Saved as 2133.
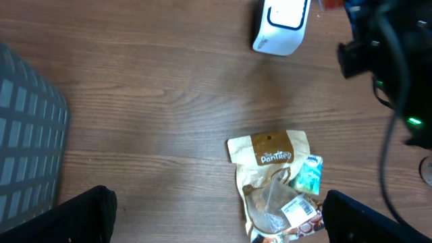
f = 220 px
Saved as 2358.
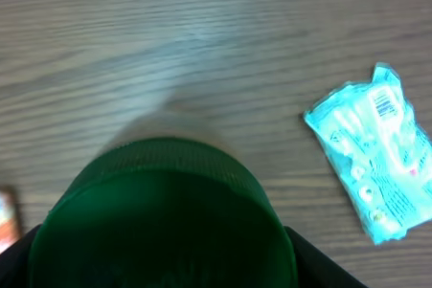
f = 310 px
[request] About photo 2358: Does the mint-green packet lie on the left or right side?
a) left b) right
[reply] b
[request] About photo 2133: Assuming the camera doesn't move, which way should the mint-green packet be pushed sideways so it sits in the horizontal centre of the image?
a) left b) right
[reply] a
